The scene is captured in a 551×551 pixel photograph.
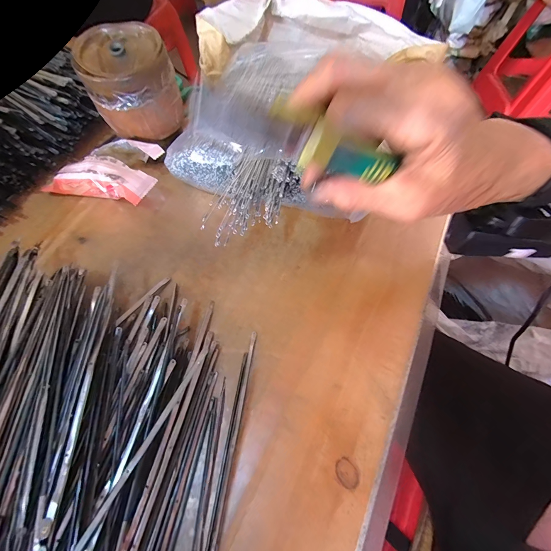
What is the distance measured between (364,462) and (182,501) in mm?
142

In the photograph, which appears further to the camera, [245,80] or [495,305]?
[495,305]

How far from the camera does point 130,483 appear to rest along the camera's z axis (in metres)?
0.19

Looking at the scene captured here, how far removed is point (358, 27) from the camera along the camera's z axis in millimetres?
397

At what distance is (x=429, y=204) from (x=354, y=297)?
0.467 feet

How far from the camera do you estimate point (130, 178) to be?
0.29 m

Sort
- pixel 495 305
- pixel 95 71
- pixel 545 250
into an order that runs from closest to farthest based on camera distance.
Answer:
pixel 545 250, pixel 95 71, pixel 495 305

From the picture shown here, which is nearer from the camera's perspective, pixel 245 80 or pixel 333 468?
pixel 333 468

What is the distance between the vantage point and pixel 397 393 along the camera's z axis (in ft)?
0.80

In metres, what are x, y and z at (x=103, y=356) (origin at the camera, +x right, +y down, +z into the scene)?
(-0.129, 0.061, 0.213)

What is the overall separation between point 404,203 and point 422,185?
12 mm

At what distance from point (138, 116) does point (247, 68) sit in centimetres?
14.3

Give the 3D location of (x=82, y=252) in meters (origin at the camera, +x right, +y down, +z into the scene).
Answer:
(-0.203, -0.024, 0.297)

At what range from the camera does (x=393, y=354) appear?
0.26 metres

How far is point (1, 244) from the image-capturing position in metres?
0.30

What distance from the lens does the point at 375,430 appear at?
234mm

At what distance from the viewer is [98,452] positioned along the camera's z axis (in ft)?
0.62

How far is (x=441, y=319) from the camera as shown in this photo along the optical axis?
0.46m

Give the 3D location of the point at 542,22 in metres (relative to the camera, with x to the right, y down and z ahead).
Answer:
(1.201, -1.141, 1.271)

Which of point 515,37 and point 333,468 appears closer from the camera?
point 333,468

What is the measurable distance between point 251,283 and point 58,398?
0.561 ft

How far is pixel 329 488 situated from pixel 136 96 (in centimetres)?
37.8

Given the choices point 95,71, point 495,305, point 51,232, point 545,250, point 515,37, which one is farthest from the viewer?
point 515,37
